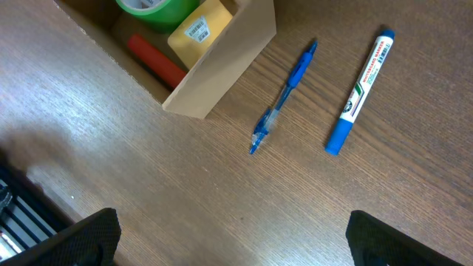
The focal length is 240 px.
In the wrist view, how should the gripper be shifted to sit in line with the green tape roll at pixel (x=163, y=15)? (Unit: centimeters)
left 8.1 centimetres / up 7.9 centimetres

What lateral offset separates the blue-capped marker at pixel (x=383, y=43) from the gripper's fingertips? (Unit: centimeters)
right 15.0 centimetres

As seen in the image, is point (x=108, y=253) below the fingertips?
yes

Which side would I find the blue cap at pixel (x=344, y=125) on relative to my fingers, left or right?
right

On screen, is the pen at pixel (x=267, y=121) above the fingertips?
yes

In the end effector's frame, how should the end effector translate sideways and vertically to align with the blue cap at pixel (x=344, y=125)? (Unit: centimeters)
right 11.4 centimetres / down 2.7 centimetres

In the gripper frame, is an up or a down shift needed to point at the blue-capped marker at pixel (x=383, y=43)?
up

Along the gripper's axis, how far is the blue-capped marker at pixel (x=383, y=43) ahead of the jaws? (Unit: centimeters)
18.7 centimetres

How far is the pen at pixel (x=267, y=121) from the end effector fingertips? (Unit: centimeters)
18.8 centimetres

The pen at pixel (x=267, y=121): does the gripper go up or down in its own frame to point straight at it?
down

